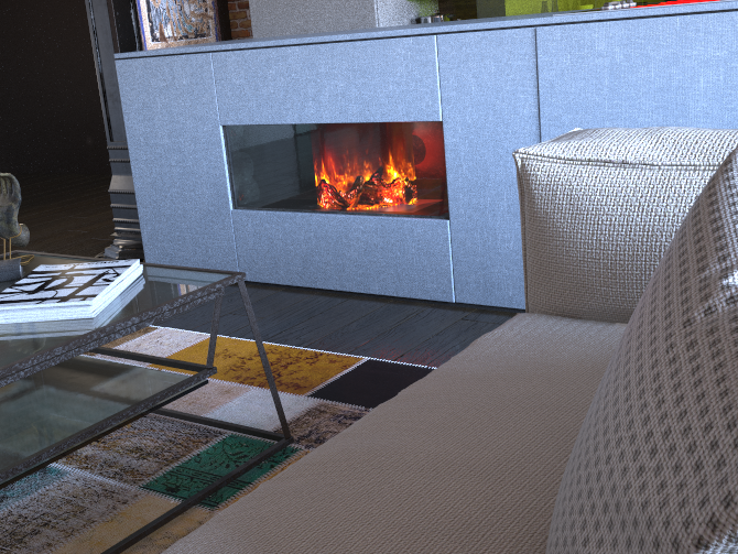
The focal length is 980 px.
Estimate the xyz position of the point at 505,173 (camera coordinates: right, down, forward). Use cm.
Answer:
(39, -30, 279)

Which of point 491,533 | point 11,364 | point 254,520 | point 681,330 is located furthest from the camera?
point 11,364

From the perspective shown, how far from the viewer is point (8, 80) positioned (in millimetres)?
6946

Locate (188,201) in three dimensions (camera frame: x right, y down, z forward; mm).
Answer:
(-656, -277, 3536)

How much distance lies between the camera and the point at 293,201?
328 cm

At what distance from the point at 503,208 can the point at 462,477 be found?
183cm

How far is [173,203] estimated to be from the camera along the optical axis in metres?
3.58

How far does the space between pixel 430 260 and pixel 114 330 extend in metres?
1.45

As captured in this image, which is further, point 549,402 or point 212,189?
point 212,189

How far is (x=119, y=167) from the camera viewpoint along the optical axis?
13.0ft

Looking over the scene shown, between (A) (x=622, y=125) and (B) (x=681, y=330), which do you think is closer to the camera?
(B) (x=681, y=330)

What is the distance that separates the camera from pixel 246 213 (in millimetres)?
3394

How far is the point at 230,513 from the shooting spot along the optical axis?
1103 mm

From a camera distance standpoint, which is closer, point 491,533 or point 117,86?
point 491,533

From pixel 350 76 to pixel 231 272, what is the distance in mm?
1187

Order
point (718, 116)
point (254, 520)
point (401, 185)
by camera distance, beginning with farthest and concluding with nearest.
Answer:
point (401, 185) → point (718, 116) → point (254, 520)

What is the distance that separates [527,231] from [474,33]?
119 cm

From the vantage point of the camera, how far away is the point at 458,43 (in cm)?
276

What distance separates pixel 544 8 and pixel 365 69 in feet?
8.89

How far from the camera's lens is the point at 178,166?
3518 mm

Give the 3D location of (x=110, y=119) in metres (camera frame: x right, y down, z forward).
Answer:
(-1.05, -0.64, 3.92)

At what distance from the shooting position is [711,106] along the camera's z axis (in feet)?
7.95

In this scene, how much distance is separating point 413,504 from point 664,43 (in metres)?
1.78
